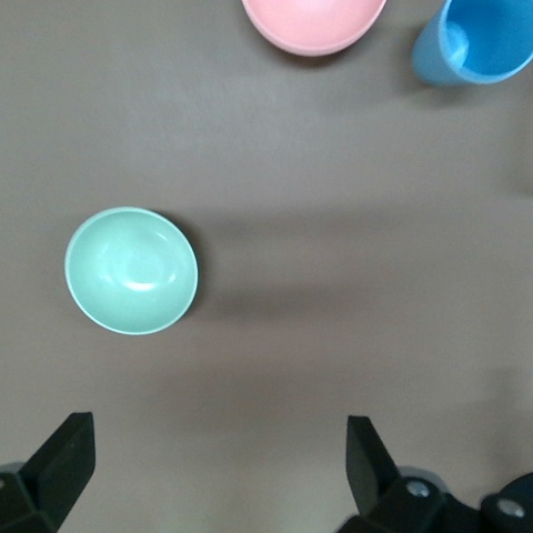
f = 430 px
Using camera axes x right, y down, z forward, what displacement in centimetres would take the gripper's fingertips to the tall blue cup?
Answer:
(22.7, -27.7, 24.4)
